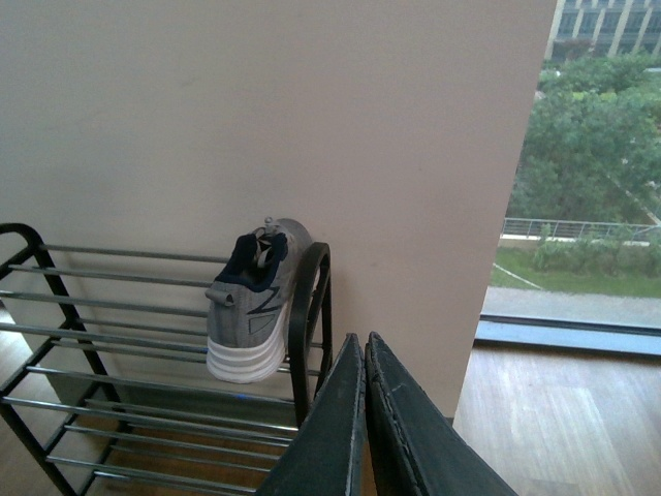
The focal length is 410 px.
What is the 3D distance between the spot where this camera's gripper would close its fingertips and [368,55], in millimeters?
448

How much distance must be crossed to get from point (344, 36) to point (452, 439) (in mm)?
483

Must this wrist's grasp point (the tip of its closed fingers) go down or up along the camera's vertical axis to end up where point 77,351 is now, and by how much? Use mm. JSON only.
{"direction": "down", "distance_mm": 171}

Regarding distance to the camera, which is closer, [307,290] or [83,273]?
[307,290]

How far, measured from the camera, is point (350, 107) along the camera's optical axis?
1.655 ft

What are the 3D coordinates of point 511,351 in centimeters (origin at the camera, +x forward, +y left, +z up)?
(110.3, -48.8, -26.6)

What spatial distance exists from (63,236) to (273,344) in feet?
1.544

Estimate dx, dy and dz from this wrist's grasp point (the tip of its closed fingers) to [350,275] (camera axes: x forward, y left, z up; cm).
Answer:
(53.5, -2.3, -1.2)

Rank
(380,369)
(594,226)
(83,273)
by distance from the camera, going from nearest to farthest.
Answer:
(380,369)
(83,273)
(594,226)

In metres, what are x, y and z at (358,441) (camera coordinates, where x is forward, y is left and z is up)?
(0.067, -0.005, -0.031)

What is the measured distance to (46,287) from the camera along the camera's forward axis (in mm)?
715

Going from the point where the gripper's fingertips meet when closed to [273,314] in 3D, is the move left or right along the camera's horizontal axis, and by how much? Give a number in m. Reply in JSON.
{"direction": "left", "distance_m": 0.064}

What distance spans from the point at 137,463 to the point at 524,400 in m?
0.874

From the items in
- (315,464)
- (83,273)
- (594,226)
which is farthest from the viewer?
(594,226)

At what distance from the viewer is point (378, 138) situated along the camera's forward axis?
521mm

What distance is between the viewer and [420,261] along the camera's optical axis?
61.1 cm

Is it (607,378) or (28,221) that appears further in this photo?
(607,378)

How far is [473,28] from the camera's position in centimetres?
44.4

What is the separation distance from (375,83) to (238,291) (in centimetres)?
29.9

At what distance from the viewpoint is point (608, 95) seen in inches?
33.26

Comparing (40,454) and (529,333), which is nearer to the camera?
(40,454)

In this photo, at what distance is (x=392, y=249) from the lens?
0.605 metres

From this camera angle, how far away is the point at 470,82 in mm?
473

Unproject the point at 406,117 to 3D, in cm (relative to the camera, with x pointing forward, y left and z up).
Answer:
(50.3, -9.3, 16.6)

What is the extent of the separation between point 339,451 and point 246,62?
20.05 inches

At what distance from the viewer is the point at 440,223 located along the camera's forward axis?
0.575m

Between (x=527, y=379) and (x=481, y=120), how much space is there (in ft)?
2.559
